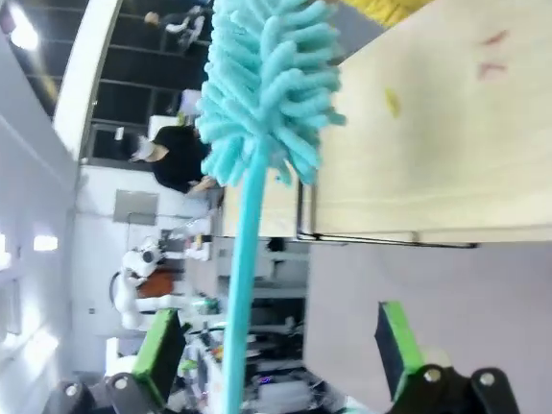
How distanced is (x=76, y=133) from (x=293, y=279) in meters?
4.45

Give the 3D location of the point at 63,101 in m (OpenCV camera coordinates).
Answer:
(-3.539, -1.788, 4.876)

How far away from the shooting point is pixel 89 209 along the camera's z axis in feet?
18.89

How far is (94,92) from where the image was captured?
17.427 ft

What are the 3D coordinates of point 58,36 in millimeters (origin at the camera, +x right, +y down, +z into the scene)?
(-3805, -3030, 4730)

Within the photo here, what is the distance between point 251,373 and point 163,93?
5068mm

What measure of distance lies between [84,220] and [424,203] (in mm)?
6538

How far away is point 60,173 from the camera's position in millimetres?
4666

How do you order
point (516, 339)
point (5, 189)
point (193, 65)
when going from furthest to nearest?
1. point (193, 65)
2. point (5, 189)
3. point (516, 339)

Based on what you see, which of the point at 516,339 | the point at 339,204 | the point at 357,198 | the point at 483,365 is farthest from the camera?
the point at 483,365

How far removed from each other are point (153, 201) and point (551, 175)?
661.4 centimetres

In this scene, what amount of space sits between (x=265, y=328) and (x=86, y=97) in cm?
490.7

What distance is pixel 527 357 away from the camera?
40.9cm

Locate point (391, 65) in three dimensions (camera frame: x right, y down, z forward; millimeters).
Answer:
(109, -134, 298)

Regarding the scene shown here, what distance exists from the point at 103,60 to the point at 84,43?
503 mm

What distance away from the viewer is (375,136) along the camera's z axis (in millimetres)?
318

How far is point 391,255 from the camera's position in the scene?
2.464ft

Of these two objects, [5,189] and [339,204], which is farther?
[5,189]

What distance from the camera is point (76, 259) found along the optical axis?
5528mm

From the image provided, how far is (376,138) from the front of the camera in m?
0.32

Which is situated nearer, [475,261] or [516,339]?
[516,339]

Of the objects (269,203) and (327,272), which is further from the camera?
(327,272)

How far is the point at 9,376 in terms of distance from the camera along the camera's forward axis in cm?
235.3
